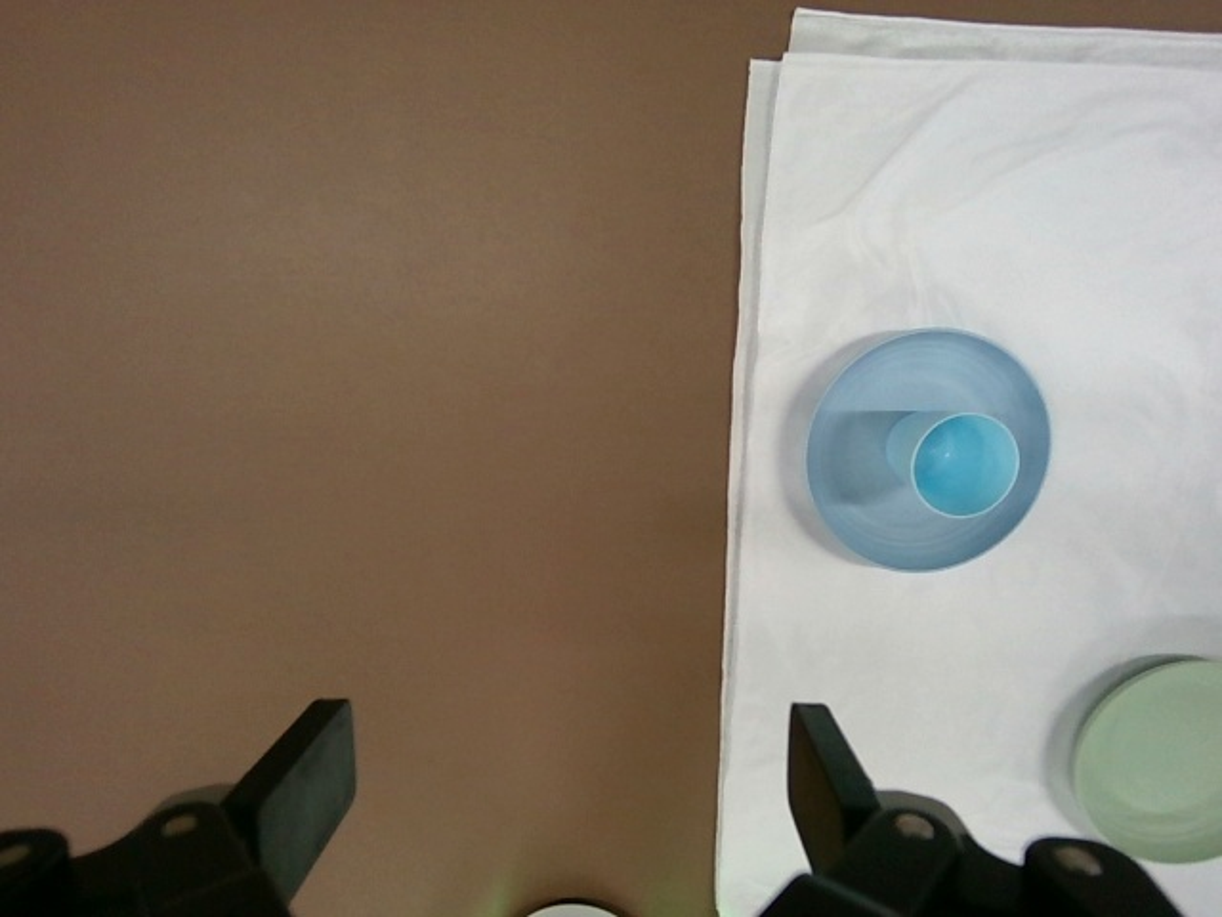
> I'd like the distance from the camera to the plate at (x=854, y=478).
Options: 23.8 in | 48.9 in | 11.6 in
23.8 in
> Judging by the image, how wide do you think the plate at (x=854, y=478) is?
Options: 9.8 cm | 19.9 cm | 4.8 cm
19.9 cm
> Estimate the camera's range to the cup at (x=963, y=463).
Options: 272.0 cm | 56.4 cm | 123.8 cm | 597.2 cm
56.4 cm
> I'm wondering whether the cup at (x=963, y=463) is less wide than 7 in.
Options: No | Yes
Yes
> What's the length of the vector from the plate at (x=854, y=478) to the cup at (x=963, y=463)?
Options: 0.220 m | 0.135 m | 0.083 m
0.083 m
